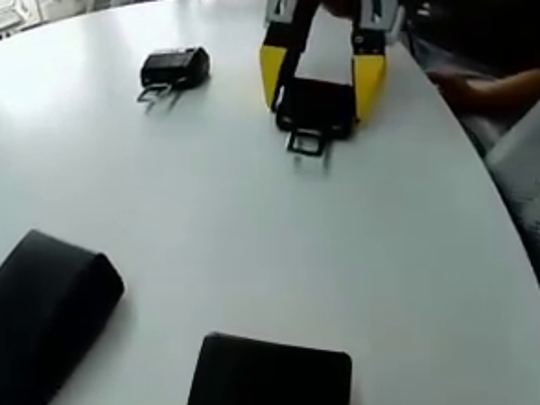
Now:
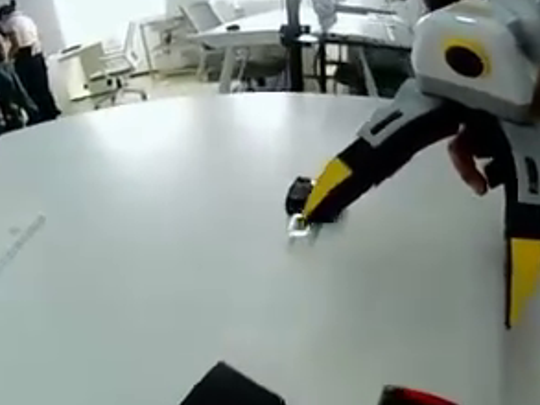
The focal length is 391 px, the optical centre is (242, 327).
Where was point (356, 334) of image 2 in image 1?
[216, 187]
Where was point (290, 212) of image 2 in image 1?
[146, 84]
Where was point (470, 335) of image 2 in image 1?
[368, 179]
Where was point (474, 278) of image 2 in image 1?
[368, 126]
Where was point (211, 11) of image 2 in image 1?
out of view
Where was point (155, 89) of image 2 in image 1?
hidden
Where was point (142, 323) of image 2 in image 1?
out of view
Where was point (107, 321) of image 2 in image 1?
out of view
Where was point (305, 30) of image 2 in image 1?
out of view
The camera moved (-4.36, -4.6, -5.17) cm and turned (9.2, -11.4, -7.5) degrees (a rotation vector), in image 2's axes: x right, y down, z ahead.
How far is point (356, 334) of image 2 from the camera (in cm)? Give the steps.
In image 1: (216, 187)
Lens distortion: too large to triangulate
Depth ≈ 26.2 cm
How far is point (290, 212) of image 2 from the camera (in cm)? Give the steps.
In image 1: (146, 84)
Lens distortion: too large to triangulate
Depth ≈ 35.4 cm
